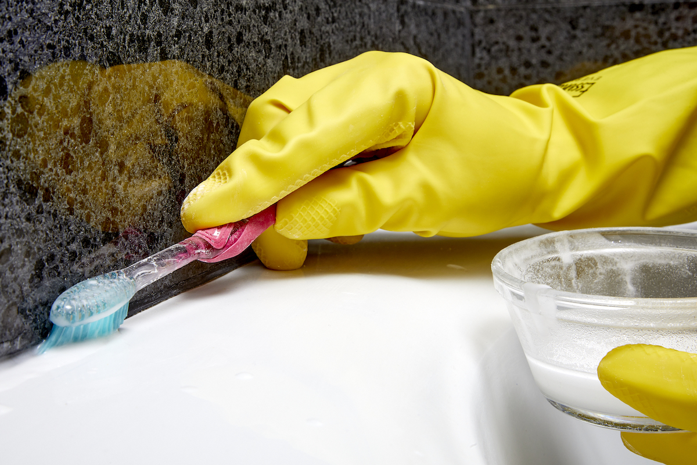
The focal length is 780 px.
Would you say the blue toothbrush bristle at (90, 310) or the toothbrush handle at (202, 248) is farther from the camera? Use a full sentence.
From the camera's viewpoint, the farther of the blue toothbrush bristle at (90, 310) and the toothbrush handle at (202, 248) is the toothbrush handle.
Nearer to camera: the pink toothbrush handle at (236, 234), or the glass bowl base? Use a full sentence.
Of the pink toothbrush handle at (236, 234) and the glass bowl base, the lower depth value goes to the glass bowl base.
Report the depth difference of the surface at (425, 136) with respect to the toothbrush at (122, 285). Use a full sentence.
From the viewpoint, the surface at (425, 136) is farther than the toothbrush at (122, 285) by approximately 52 millimetres.
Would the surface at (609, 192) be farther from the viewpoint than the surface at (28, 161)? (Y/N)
Y
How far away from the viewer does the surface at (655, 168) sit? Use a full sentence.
The surface at (655, 168) has a depth from the camera of 321 millimetres.
